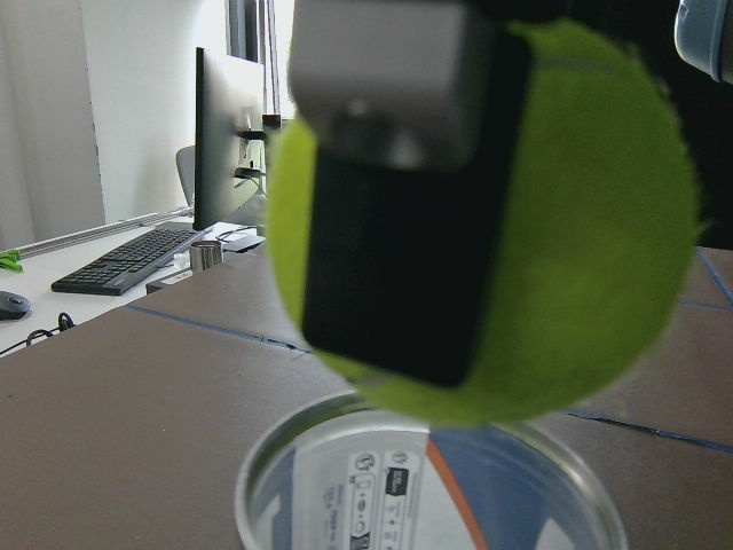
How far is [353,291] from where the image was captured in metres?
0.08

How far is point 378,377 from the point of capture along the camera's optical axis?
0.297ft

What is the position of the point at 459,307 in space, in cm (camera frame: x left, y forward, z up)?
(-1.3, 7.8, -0.4)

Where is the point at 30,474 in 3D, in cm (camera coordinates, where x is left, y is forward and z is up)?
(25.9, 40.7, -15.1)

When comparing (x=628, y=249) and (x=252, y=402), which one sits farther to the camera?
(x=252, y=402)

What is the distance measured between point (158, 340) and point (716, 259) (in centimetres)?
104.6

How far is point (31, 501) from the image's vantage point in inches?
15.03

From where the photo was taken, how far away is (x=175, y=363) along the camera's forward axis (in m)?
0.58

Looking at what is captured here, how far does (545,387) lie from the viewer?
0.306 ft

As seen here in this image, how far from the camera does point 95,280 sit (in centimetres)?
104.5

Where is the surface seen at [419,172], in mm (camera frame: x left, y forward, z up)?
(-7, 73, 15)

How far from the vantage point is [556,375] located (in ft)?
0.30

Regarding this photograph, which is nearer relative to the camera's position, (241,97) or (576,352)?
(576,352)

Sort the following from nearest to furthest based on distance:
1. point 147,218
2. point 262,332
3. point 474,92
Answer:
point 474,92 → point 262,332 → point 147,218

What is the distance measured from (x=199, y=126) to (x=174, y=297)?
0.33 m

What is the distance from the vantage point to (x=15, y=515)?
36.9 centimetres

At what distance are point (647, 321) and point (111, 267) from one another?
1.19 meters

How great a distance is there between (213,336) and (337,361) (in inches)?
23.11

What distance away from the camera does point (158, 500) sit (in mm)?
388

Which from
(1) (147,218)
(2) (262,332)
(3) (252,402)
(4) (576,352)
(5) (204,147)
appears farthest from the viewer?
(1) (147,218)

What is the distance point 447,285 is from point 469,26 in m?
0.03

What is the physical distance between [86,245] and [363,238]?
55.95 inches

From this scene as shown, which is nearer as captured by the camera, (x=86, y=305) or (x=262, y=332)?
(x=262, y=332)
